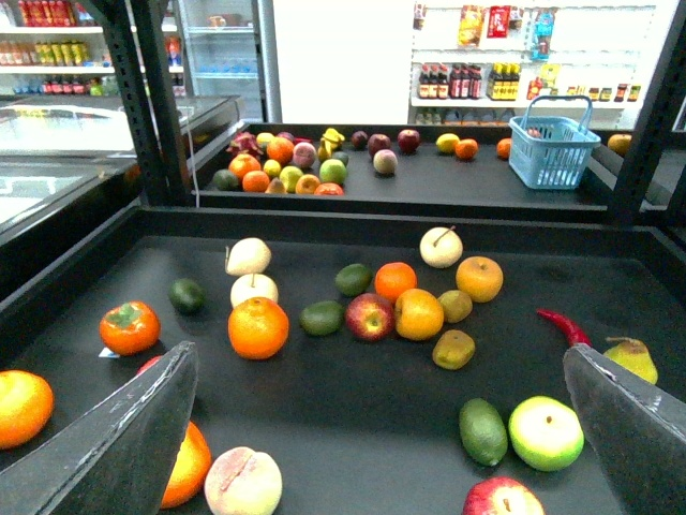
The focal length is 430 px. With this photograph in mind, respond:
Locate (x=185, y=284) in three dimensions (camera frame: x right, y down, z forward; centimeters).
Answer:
(-28.7, 4.0, 77.8)

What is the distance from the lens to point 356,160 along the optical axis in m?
1.534

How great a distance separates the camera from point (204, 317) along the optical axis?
790mm

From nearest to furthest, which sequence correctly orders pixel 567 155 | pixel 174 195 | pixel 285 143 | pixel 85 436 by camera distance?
1. pixel 85 436
2. pixel 174 195
3. pixel 567 155
4. pixel 285 143

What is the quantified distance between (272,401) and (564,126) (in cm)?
135.3

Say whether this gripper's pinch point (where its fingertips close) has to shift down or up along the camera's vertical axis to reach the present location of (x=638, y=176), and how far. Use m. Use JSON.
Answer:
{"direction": "up", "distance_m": 0.204}

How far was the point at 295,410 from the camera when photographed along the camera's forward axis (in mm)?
608

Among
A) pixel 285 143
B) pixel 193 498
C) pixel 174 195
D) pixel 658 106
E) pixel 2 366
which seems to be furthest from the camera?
pixel 285 143

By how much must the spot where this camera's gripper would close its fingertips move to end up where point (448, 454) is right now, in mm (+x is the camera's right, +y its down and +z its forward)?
(127, 223, 444)

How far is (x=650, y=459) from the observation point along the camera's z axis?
0.248 ft

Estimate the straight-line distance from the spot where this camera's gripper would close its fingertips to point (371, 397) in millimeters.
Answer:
553

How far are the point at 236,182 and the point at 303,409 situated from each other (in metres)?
0.909

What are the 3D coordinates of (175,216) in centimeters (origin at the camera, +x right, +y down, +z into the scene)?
(-40.6, -11.3, 103.1)

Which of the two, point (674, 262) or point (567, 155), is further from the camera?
point (567, 155)

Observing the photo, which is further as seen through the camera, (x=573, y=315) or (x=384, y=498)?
(x=573, y=315)

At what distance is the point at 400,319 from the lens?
715 mm

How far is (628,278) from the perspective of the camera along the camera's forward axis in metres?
0.868

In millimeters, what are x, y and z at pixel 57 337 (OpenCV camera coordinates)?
(-507, 133, 750)

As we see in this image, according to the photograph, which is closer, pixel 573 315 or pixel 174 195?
pixel 573 315

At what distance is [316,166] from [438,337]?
948 millimetres

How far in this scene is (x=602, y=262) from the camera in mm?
918

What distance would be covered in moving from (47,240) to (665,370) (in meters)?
1.133

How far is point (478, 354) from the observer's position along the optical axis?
2.271 ft

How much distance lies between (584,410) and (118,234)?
103.2 cm

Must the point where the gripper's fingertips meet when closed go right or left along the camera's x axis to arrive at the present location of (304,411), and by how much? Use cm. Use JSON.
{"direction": "left", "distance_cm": 6.2}

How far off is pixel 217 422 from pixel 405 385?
10.90 inches

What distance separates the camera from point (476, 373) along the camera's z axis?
2.154 feet
